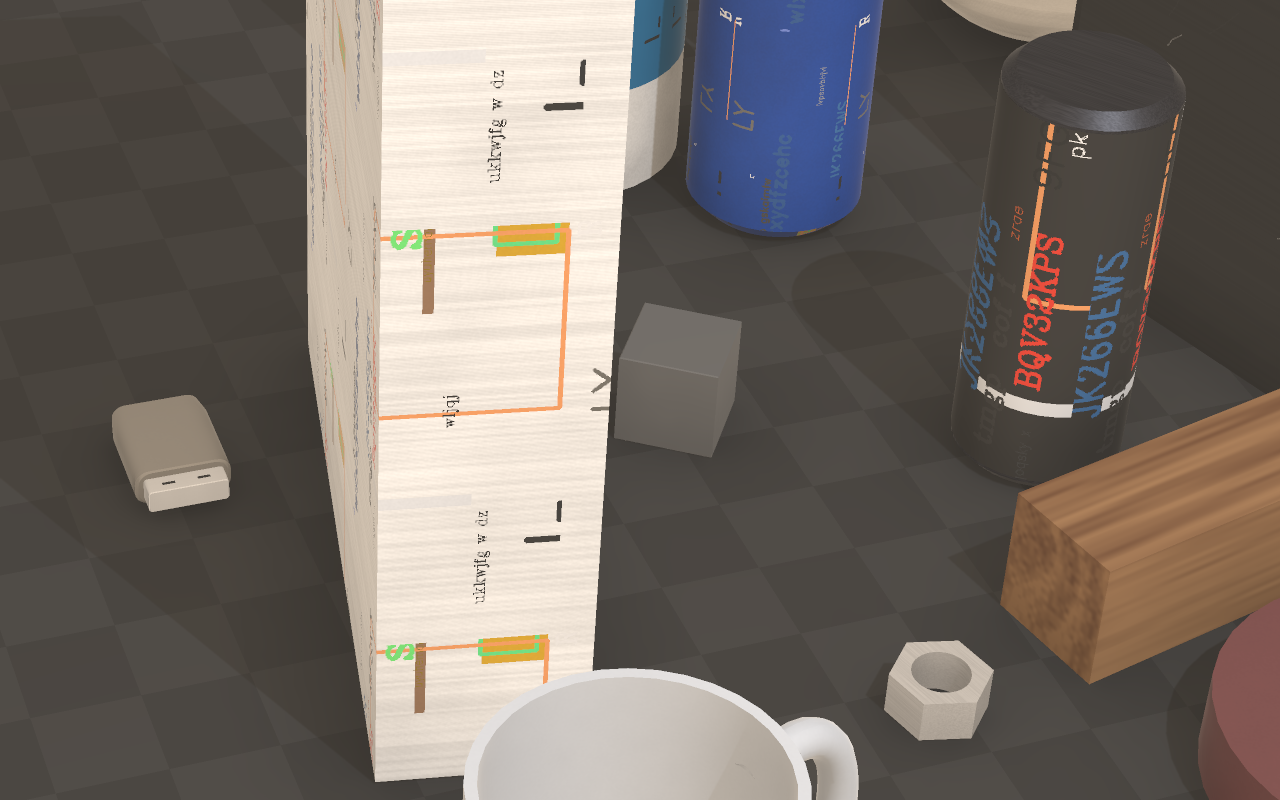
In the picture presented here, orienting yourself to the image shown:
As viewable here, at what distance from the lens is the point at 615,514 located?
3.130 feet

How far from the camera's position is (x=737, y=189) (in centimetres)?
106.4

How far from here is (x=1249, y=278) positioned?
1.01 m

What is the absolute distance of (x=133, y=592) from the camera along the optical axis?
2.996 feet

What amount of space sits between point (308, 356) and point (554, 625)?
0.21 m

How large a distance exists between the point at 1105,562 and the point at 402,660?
0.651ft

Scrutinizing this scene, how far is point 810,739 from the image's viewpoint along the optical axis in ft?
2.45

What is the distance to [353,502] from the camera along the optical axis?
0.87 m

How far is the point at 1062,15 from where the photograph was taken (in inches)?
45.44

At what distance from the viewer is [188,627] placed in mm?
903

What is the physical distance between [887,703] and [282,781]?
0.552ft

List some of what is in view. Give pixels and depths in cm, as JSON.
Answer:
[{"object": "cube", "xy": [677, 379], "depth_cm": 96.5}, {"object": "nut", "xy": [943, 674], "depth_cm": 89.6}]

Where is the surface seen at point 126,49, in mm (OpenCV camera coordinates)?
(-185, -126, 1152)

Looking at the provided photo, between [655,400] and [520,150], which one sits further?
[655,400]

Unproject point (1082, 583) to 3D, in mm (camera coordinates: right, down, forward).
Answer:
(123, 51, 893)

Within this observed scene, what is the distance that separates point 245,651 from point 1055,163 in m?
0.27

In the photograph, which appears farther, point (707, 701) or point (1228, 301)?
point (1228, 301)

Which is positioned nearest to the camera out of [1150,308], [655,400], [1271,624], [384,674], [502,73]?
[502,73]
